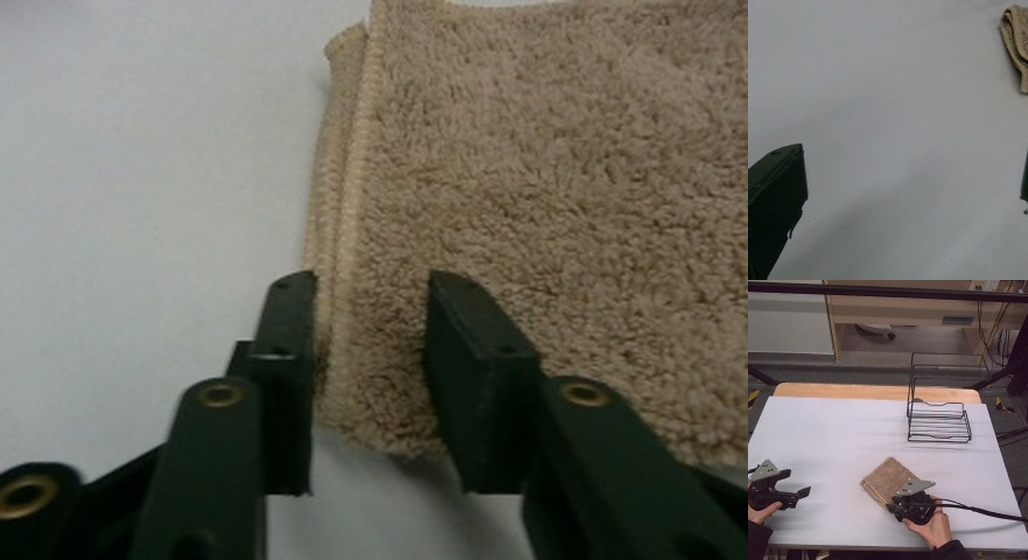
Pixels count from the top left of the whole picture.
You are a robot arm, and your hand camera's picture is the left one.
What's the depth of the spot at 366,253 in this frame?
Answer:
about 10.9 centimeters
What distance is there between the towel seen at 594,211 and the spot at 279,262?
Answer:
about 7.8 centimeters
The towel seen at 594,211 — depth?
Answer:
about 12.2 centimeters
Report the depth value at the spot at 120,356.
Answer:
about 12.1 centimeters
Guess how far the spot at 293,202 is from the lens.
Answer:
about 14.2 centimeters
Estimate how far from the lens the spot at 279,262 is.
Answer:
about 13.3 centimeters
What is the depth value of the spot at 557,439?
Answer:
about 6.4 centimeters
How far from the camera would you say the spot at 60,124 is?
Answer:
about 15.7 centimeters
